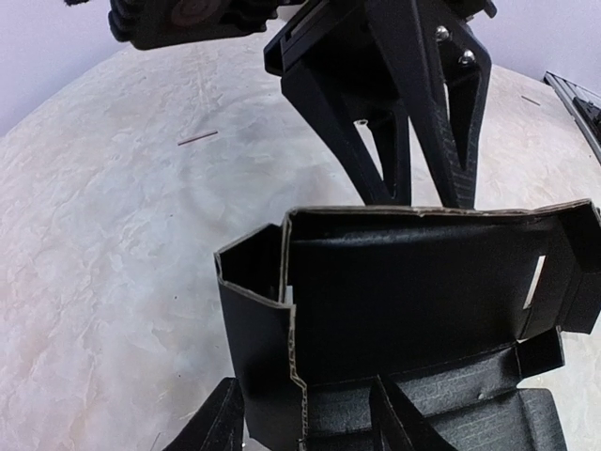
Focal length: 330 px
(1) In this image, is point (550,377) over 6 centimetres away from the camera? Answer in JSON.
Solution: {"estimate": true}
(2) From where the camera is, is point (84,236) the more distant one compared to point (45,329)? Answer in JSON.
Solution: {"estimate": true}
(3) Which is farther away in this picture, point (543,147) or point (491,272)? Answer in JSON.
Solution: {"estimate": "point (543,147)"}
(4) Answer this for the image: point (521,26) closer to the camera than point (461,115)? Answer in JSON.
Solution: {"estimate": false}
